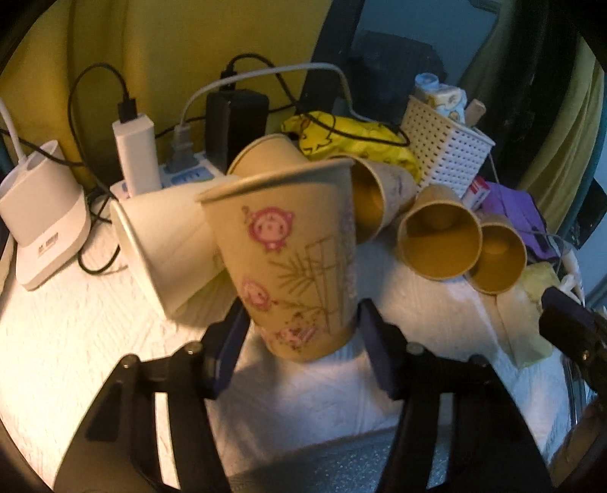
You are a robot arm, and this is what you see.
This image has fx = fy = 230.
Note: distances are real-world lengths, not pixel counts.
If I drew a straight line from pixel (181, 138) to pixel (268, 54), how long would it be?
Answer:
It's about 10.7 cm.
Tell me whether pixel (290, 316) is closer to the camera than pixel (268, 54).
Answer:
yes
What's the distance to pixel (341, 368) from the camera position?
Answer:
The camera is 12.6 cm from pixel (341, 368).
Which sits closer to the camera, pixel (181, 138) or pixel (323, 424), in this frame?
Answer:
I'd say pixel (323, 424).
